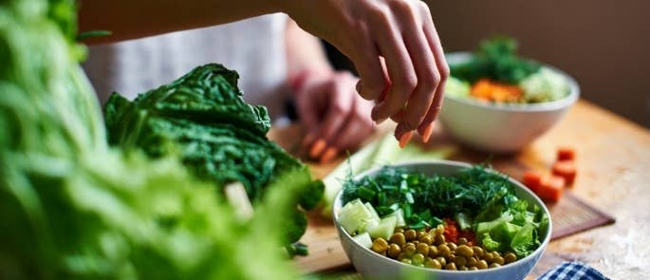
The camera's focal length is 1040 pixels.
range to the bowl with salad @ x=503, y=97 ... 120.8 cm
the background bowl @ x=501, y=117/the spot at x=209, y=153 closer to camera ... the spot at x=209, y=153
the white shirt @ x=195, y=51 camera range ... 137.0 cm
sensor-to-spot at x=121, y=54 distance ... 129.7 cm
